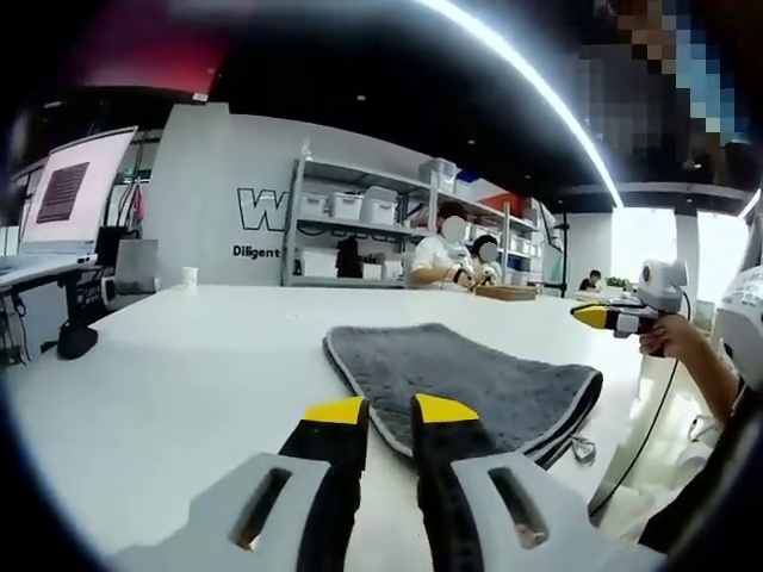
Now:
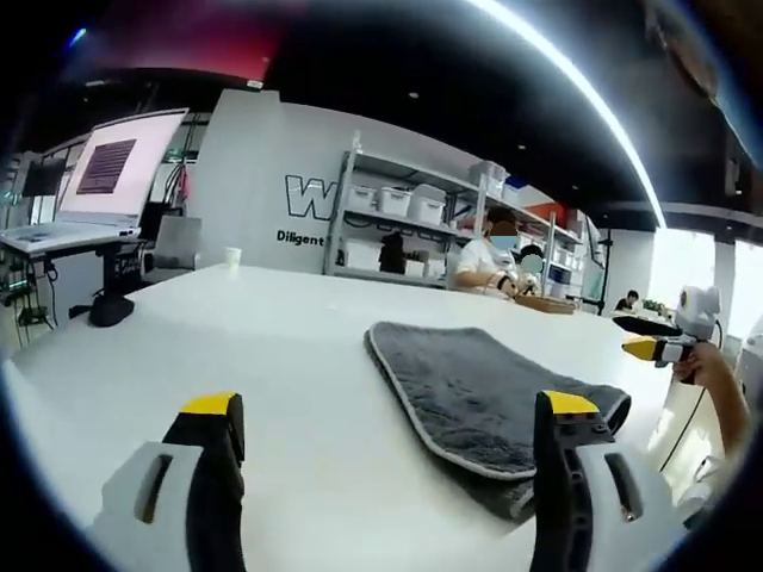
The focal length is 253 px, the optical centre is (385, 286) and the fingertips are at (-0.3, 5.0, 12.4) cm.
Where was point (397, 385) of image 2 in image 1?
[356, 388]
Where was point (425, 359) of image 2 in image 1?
[383, 359]
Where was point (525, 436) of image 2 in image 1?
[495, 426]
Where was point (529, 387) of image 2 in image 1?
[492, 376]
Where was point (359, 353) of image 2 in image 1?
[318, 360]
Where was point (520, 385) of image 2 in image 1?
[482, 375]
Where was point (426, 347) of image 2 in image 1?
[384, 347]
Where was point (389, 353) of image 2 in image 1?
[347, 357]
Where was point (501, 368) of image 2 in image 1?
[461, 361]
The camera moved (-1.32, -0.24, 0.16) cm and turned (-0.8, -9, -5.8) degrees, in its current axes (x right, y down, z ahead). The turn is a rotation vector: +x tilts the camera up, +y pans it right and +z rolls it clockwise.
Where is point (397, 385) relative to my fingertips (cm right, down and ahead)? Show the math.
Match in image 1: (356, 388)
Lens distortion: too large to triangulate
Estimated depth: about 24.1 cm
Right of the camera: about 1.2 cm
Down from the camera: about 10.0 cm
From the fingertips = (right, down, depth) - fingertips = (1.2, 10.0, 24.1) - (-0.3, 5.0, 12.4) = (1.5, 5.0, 11.7) cm
Would closing now pinch that exact spot? no
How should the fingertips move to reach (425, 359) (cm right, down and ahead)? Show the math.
Match in image 1: (383, 359)
Lens distortion: small
With the camera's turn undone = (383, 359) rotated by (0.8, 9, 5.8) degrees = (416, 357)
Parallax in x = 416 - 425 = -9 px, too small to triangulate
Estimated depth: about 30.7 cm
Right of the camera: about 4.9 cm
Down from the camera: about 9.2 cm
From the fingertips = (right, down, depth) - fingertips = (4.9, 9.2, 30.7) - (-0.3, 5.0, 12.4) = (5.2, 4.2, 18.3) cm
Would closing now pinch that exact spot? no
